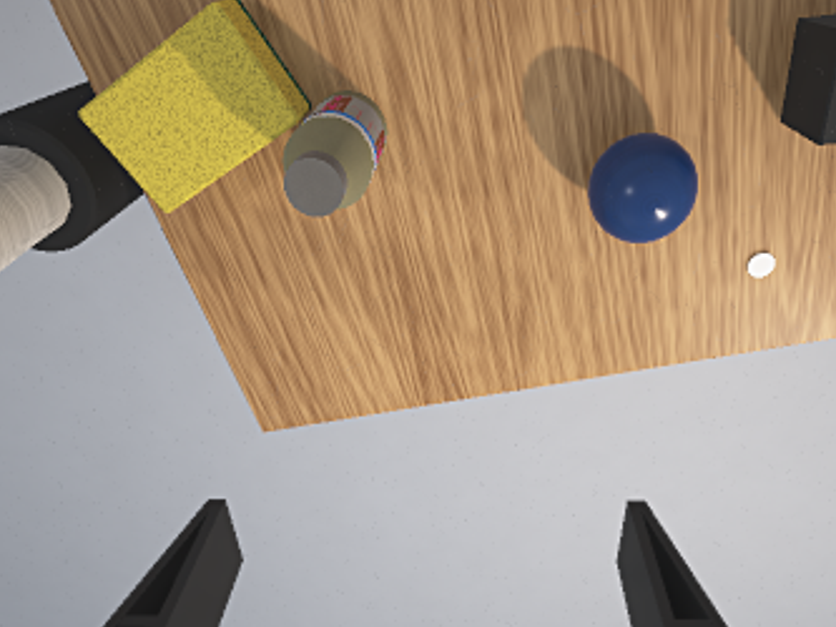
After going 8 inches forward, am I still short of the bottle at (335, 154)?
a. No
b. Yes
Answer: b
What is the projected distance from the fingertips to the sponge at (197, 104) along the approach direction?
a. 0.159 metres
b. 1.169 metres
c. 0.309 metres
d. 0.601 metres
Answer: c
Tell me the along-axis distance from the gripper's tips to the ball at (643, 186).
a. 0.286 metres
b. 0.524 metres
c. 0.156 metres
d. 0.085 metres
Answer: a
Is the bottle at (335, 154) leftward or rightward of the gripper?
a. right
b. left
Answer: b
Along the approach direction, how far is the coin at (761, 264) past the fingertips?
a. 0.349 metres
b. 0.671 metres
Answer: a
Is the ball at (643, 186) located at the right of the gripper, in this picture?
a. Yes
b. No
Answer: a
